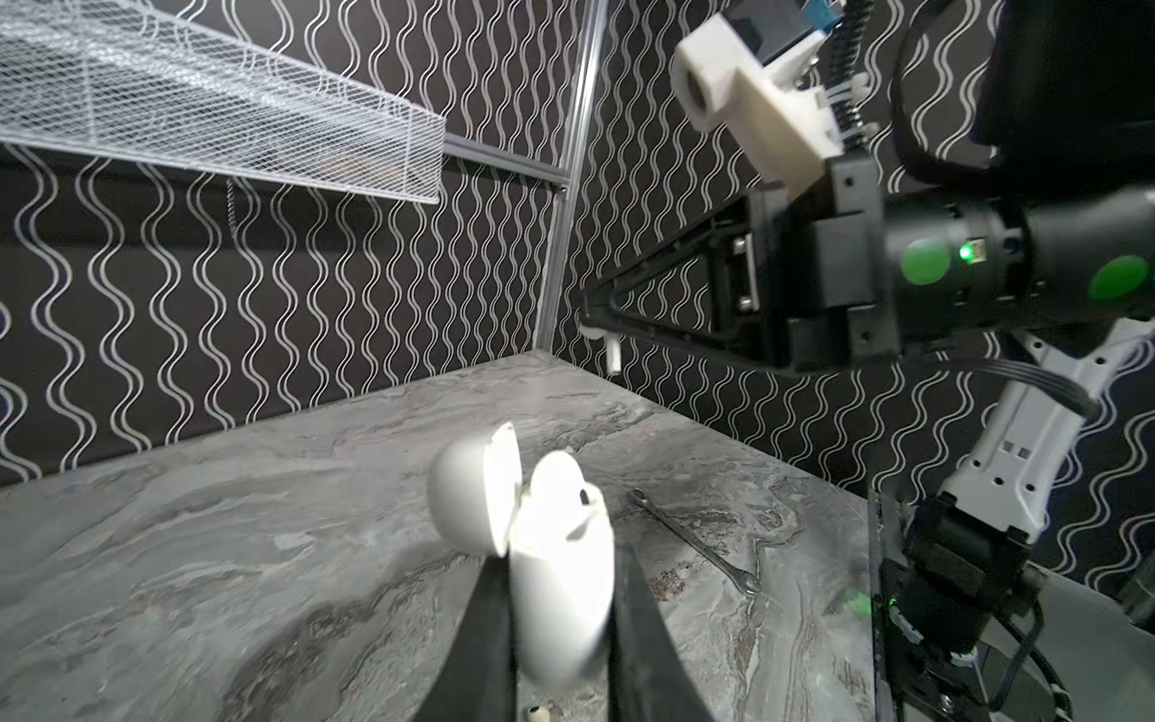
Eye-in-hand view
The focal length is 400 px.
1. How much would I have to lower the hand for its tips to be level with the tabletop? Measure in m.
0.26
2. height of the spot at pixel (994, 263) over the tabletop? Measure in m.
0.34
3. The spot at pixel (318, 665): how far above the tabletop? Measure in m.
0.00
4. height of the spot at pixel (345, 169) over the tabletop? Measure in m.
0.32
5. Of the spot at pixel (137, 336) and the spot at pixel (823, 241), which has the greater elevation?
spot at pixel (823, 241)
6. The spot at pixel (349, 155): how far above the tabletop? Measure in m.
0.34
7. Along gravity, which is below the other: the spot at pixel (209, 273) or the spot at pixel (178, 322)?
spot at pixel (178, 322)
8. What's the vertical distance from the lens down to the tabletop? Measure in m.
0.33
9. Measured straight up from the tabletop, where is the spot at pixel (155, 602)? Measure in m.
0.00
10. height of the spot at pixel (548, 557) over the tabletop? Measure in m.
0.28
